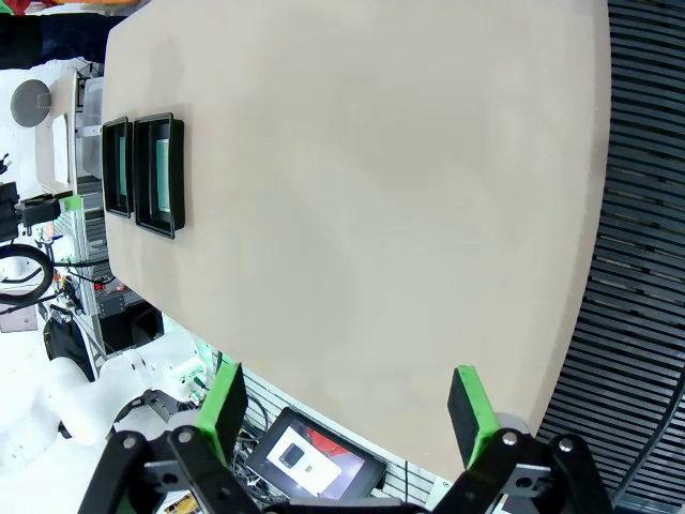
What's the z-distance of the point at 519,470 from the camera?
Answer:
about 8 centimetres
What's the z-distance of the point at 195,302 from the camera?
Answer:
about 60 centimetres
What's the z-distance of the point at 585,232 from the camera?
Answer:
about 25 centimetres
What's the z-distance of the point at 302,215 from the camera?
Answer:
about 41 centimetres
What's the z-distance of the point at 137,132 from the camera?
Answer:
about 56 centimetres
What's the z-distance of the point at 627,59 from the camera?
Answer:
about 18 centimetres
